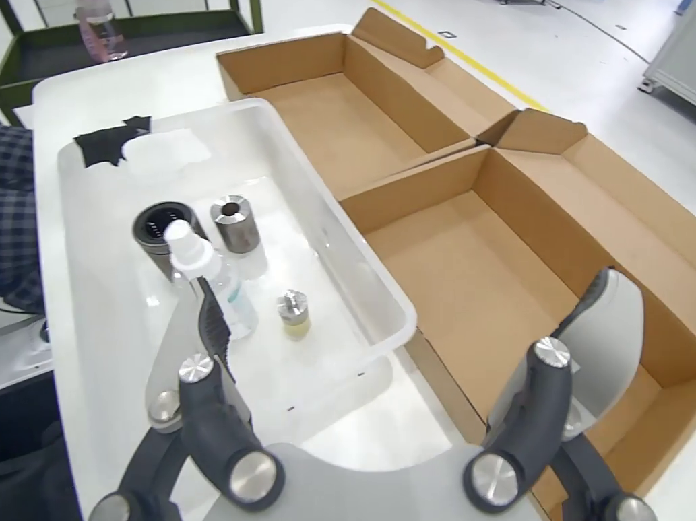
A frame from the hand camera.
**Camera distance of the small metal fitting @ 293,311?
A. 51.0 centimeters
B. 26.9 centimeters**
B

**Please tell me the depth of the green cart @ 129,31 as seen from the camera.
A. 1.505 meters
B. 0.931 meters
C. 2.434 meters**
B

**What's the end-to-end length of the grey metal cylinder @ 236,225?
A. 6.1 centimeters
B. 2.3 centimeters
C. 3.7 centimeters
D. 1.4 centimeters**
A

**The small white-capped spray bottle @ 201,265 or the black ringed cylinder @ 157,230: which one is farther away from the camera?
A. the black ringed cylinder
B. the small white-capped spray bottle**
A

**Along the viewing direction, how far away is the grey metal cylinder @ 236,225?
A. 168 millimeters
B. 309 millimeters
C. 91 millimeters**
B

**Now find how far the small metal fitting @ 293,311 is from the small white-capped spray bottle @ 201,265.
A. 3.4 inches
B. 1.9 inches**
A

